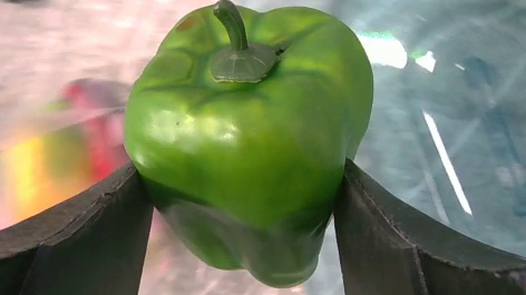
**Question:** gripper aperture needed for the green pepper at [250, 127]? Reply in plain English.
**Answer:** About 6.4 centimeters.

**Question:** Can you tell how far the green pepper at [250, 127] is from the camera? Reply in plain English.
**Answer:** About 10.8 centimeters from the camera.

